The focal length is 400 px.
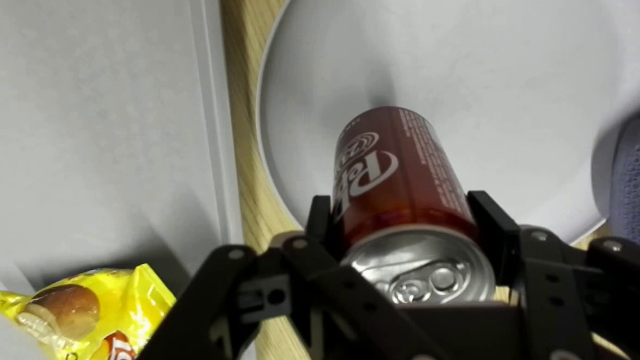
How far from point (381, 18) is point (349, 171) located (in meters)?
0.113

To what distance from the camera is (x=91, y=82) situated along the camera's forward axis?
0.243 meters

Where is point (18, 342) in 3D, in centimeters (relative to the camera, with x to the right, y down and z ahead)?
(-26.2, 14.1, 35.2)

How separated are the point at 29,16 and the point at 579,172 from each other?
36.2 cm

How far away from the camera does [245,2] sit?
0.741ft

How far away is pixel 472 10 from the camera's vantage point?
0.743ft

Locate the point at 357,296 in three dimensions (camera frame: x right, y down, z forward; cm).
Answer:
(0.8, 2.6, 8.8)

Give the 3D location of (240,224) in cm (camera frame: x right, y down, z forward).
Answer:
(-5.5, 3.1, 27.7)

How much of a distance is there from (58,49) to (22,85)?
0.035 metres

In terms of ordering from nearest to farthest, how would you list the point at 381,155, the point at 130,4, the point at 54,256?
the point at 381,155 < the point at 130,4 < the point at 54,256

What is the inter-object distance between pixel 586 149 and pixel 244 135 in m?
0.234

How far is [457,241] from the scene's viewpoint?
127 millimetres

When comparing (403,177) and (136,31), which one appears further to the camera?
(136,31)

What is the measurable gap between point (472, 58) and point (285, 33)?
0.114 metres

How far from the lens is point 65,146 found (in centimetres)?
26.3

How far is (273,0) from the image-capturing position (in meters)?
0.225

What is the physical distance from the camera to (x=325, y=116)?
0.256 metres

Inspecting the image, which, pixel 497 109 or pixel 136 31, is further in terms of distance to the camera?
pixel 497 109

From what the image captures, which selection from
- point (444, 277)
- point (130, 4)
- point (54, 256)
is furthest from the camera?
point (54, 256)

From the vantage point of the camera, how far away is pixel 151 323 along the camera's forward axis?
0.270 m

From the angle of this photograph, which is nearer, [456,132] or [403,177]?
[403,177]

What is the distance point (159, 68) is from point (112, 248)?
148 mm

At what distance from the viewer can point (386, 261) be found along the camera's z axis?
0.428 ft
